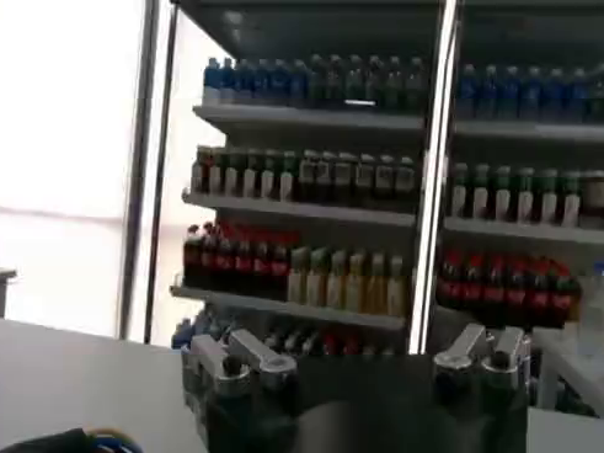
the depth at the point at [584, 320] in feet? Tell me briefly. About 2.9 feet from the camera.
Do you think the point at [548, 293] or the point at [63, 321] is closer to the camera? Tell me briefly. the point at [548, 293]
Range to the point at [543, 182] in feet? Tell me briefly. It's about 4.3 feet away.
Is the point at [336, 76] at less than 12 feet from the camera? Yes.
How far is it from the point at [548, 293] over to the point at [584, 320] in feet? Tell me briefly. Estimated: 1.3 feet.
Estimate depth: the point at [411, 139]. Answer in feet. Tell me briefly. Looks like 5.0 feet.
